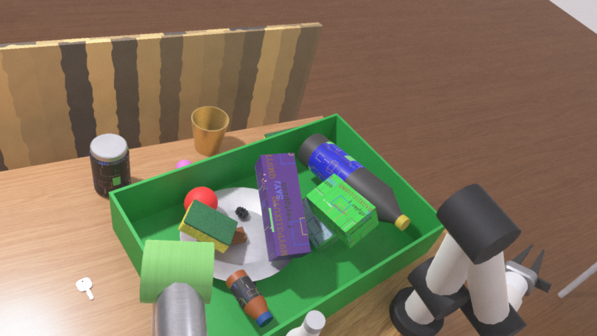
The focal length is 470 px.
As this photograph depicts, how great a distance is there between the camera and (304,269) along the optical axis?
102.6cm

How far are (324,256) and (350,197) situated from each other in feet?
0.58

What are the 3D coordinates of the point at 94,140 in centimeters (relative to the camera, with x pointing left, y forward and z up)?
(42.5, 98.0, 5.8)

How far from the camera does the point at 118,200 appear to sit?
3.071ft

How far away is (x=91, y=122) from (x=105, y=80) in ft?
0.44

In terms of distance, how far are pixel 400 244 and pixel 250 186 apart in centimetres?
39.0

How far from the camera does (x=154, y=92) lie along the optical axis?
1.24 metres

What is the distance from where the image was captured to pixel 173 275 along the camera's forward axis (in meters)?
0.48

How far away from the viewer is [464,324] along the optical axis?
1.02m

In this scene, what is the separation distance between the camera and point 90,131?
1.23m

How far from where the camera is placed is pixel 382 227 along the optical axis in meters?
1.16

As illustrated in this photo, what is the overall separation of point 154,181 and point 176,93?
15.16 inches

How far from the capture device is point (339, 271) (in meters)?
1.04

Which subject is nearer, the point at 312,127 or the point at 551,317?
the point at 312,127

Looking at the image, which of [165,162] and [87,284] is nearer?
[87,284]

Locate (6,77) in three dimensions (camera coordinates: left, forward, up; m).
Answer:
(0.636, 1.025, 0.198)

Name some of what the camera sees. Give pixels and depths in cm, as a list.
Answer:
- sponge (208, 225): 94.0 cm
- jar (109, 163): 96.9 cm
- box (282, 207): 94.4 cm
